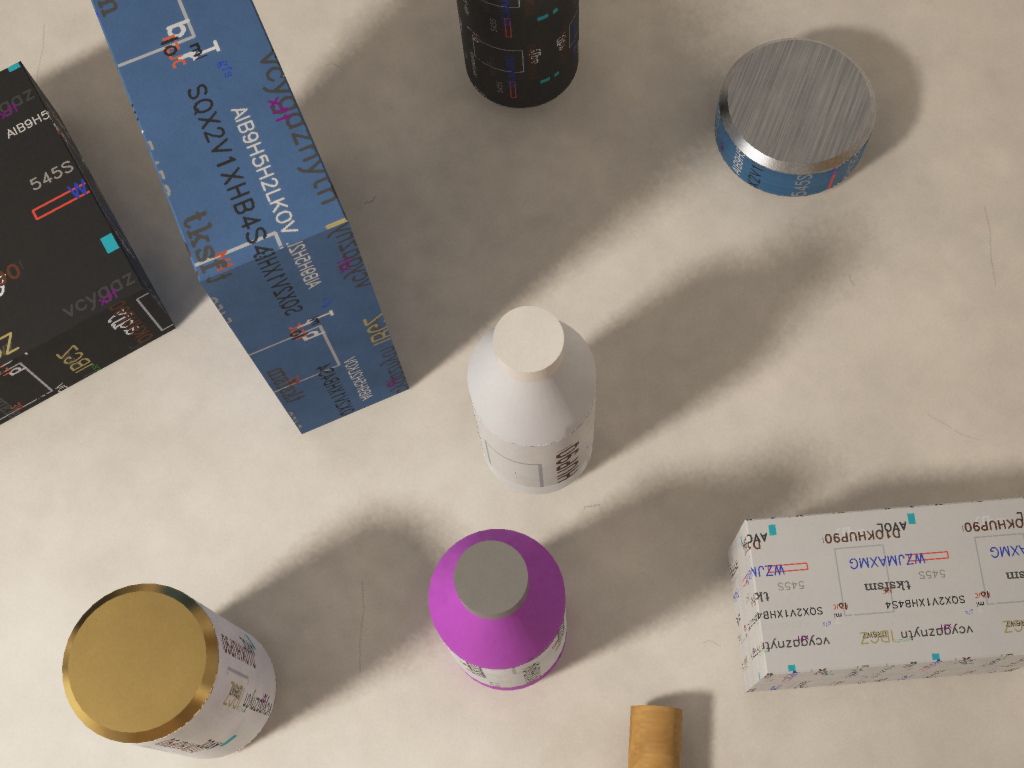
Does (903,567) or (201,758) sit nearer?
(903,567)

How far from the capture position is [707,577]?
0.672m

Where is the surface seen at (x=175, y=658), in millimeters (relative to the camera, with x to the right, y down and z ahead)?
(-140, 114, 549)

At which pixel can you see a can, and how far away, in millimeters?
[794,117], 716 millimeters

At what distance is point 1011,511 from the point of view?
0.602m

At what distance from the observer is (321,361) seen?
630mm

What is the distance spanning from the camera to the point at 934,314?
2.339ft

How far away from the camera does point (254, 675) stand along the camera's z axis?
0.614 m

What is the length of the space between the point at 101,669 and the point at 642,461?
0.951 ft

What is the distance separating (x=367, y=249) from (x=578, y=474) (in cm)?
17.6

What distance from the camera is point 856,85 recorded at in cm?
72.1

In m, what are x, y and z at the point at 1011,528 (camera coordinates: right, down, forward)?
(0.226, 0.065, 0.599)

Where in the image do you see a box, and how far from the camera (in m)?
[254, 201], 0.522 m

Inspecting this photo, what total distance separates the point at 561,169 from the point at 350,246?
0.242 meters

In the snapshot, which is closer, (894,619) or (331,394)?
(894,619)

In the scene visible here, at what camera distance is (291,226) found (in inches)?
20.39

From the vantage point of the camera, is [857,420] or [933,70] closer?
[857,420]

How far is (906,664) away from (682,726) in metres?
0.120

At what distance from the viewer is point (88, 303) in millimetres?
674
